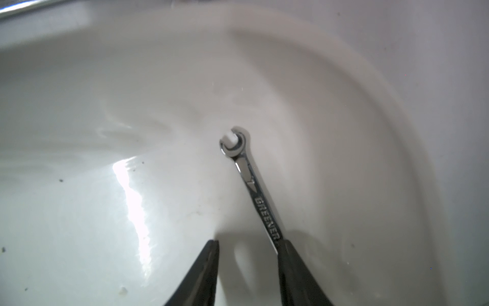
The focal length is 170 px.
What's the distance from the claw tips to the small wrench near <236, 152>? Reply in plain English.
The small wrench near <236, 152> sits 5.1 centimetres from the gripper's fingertips.
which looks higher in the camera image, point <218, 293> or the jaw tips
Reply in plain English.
The jaw tips are higher in the camera image.
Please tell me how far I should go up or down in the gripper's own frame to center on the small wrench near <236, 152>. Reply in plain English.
The up/down move of the end effector in its own frame that lines it up with the small wrench near <236, 152> is 4.5 centimetres up.
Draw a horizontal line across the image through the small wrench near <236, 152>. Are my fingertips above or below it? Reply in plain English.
In the image, the fingertips are below the small wrench near <236, 152>.
